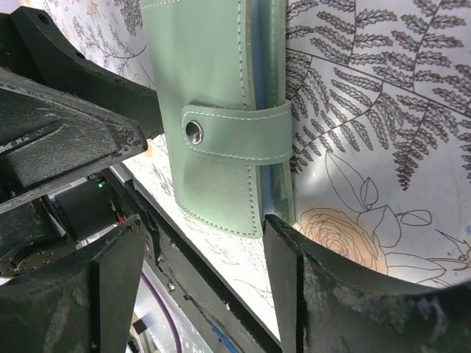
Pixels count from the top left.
The lateral offset of the green cover at pixel (196, 29) from the gripper fingertips is 0.2 centimeters to the left.
Along where the gripper points, the separation between its tips and the green cover at pixel (196, 29) is 3.4 centimeters.
